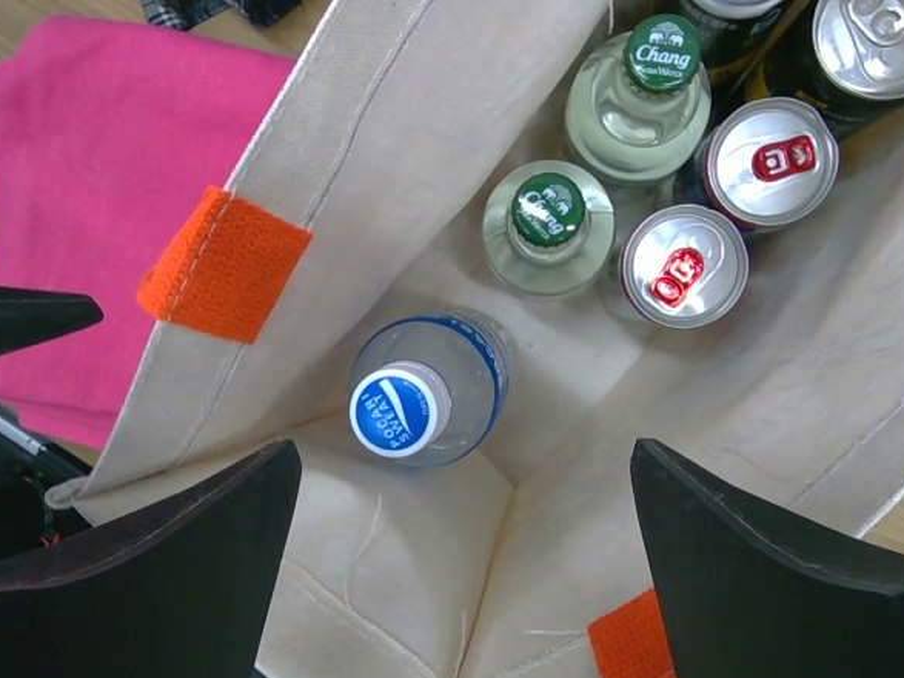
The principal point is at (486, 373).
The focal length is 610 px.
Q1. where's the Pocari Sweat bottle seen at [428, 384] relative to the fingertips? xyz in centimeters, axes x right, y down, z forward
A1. [-1.3, -1.6, 4.8]

